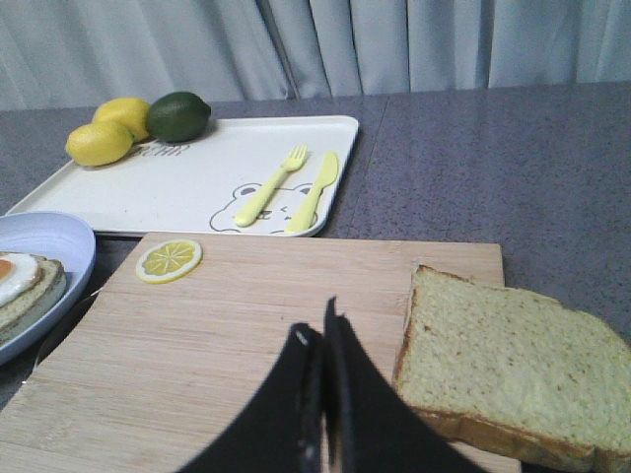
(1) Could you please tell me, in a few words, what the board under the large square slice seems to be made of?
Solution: Light-coloured wood
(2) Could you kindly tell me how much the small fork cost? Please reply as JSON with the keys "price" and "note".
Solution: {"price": null, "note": "The photo can't show what the fork cost, so I can't tell."}
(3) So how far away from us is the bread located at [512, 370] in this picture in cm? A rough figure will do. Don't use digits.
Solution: twenty-eight centimetres
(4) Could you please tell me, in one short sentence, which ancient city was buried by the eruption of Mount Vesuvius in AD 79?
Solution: Pompeii was buried by that eruption.
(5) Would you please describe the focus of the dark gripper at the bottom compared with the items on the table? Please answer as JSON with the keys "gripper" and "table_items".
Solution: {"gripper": "blurry", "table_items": "mostly sharp"}
